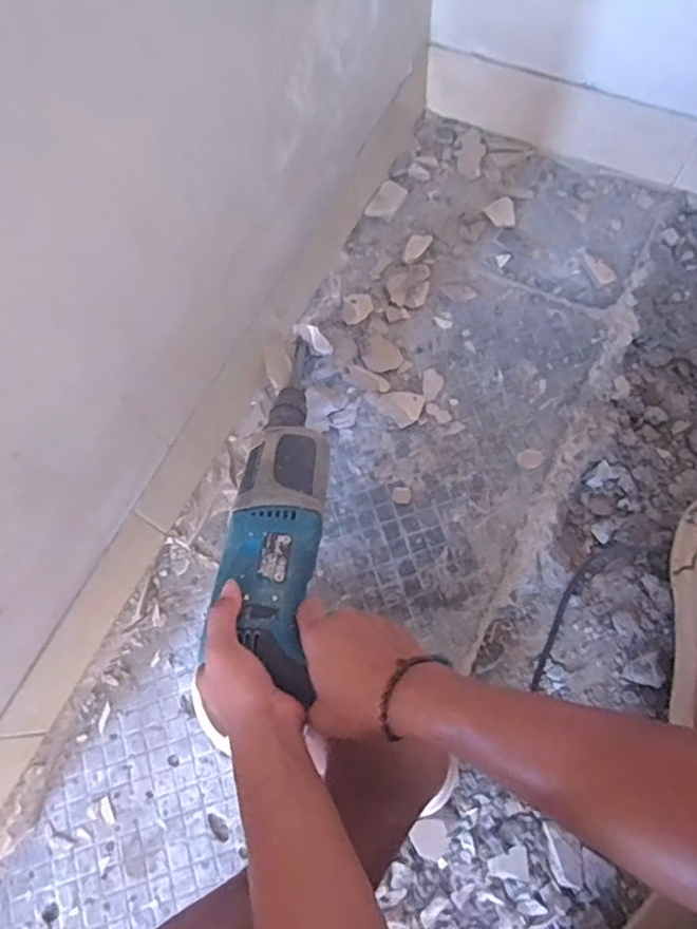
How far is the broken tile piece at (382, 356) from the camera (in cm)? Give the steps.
Edge pixels: (366, 342), (401, 365)
Real span ~ 5.5 cm
Span in the image = sqrt((401 - 366)**2 + (365 - 342)**2) = 42 px
Focal length ~ 610 px
Depth = focal length * real span / span in the image = 610 * 5.5 / 42 = 79.9 cm
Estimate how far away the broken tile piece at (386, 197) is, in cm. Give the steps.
Edge pixels: (394, 181), (369, 217)
Real span ~ 6.4 cm
Span in the image = sqrt((394 - 369)**2 + (217 - 181)**2) = 44 px
Depth = focal length * real span / span in the image = 610 * 6.4 / 44 = 88.7 cm
